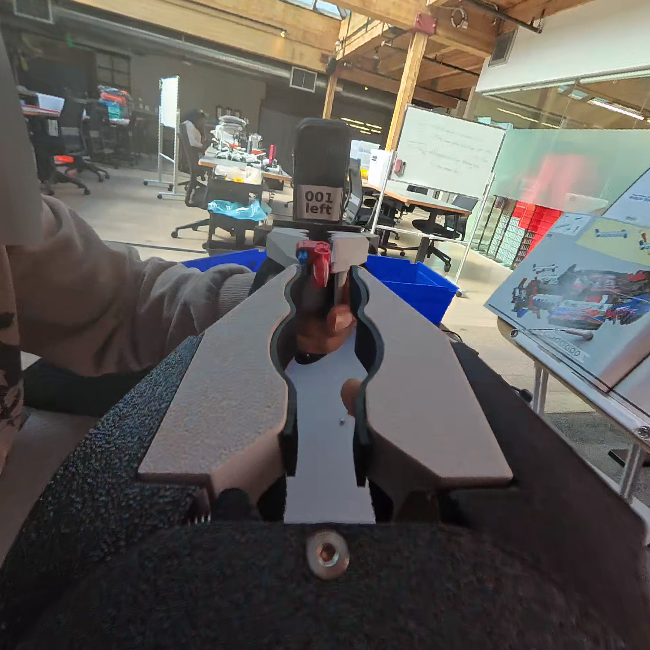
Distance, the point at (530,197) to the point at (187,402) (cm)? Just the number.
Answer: 568.3
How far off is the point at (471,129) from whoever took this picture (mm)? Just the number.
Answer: 2915
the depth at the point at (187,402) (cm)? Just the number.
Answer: 7.8
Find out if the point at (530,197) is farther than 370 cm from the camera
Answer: yes
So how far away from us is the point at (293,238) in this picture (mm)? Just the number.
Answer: 198
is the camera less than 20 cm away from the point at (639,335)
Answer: no
